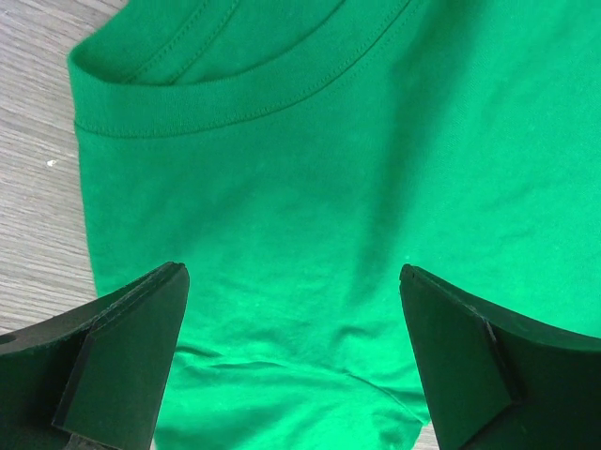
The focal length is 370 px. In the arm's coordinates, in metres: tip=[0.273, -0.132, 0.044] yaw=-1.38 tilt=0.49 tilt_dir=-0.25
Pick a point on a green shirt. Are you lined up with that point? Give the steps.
Green shirt: at (295, 150)
Going straight down, the gripper lands at: (279, 239)
Gap right in the picture ≈ 0.007 m
Gap up in the picture ≈ 0.042 m
Picture right, in the arm's axes = (cos(yaw), sin(yaw)) = (cos(-1.38), sin(-1.38)) = (0.190, -0.982)
Picture up, in the arm's axes = (-sin(yaw), cos(yaw)) = (0.982, 0.190)
Move = gap right × picture right + gap up × picture up = 0.007 × (0.190, -0.982) + 0.042 × (0.982, 0.190) = (0.043, 0.001) m
New position = tip + move = (0.273, -0.132) + (0.043, 0.001) = (0.316, -0.131) m
Distance to move = √(0.043² + 0.001²) = 0.043 m
Lined up (within 0.02 m)? 0.043 ≥ 0.02, so no
